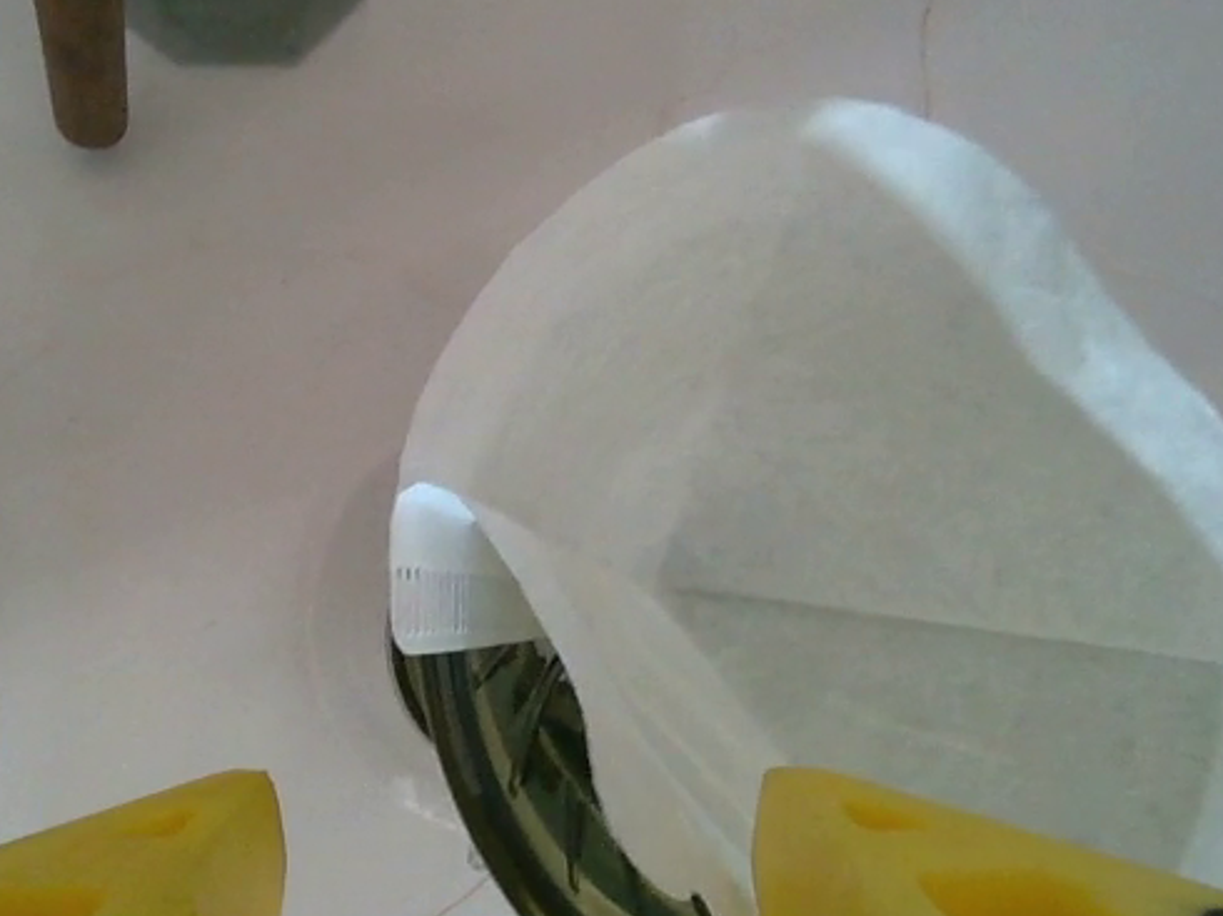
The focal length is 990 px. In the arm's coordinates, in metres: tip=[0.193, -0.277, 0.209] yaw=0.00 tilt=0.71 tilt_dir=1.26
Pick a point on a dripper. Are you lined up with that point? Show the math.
Dripper: at (552, 854)
Spot straight below the gripper: (516, 816)
Error right in the picture ~ 0.004 m
Error up in the picture ~ -0.004 m
Picture right, in the arm's axes = (cos(yaw), sin(yaw)) = (cos(0.00), sin(0.00)) = (1.000, 0.000)
Picture up, in the arm's axes = (-sin(yaw), cos(yaw)) = (0.000, 1.000)
Move = error right * picture right + error up * picture up = 0.004 * (1.000, 0.000) + (-0.004) * (0.000, 1.000) = (0.004, -0.004) m
Goal = tip + move = (0.193, -0.277) + (0.004, -0.004) = (0.197, -0.281) m
Length of the move = sqrt(0.004**2 + (-0.004)**2) = 0.006 m
Lined up (within 0.02 m)? 0.006 < 0.02, so yes
